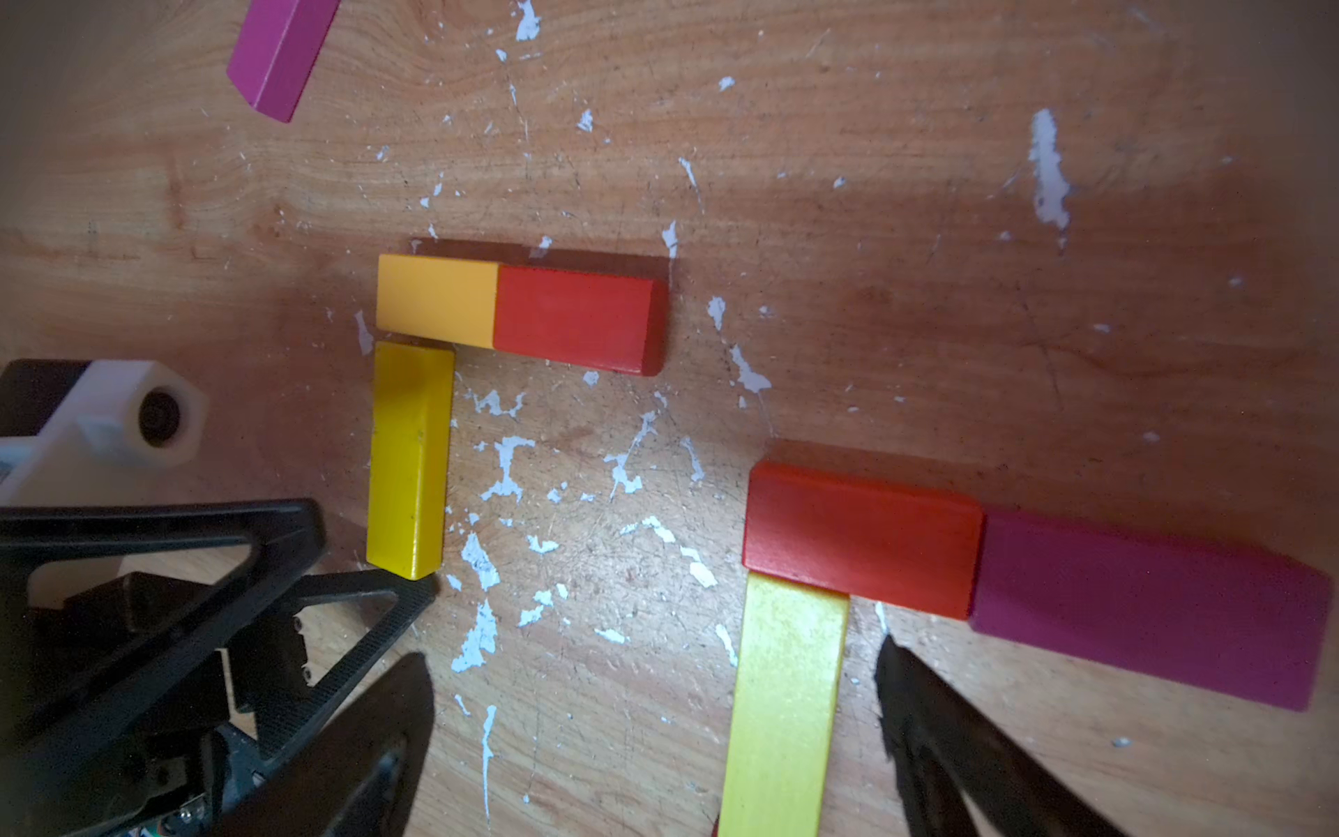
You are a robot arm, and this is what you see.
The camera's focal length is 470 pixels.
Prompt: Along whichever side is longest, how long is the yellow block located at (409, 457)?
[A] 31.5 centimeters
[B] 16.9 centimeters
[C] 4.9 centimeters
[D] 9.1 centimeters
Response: D

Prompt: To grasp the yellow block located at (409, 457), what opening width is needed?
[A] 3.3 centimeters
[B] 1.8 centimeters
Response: A

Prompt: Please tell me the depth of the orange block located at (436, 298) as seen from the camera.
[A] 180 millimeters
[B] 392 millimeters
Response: A

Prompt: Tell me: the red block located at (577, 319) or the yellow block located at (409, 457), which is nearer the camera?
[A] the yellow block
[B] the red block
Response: B

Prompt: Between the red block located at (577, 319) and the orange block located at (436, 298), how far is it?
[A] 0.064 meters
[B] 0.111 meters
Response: A

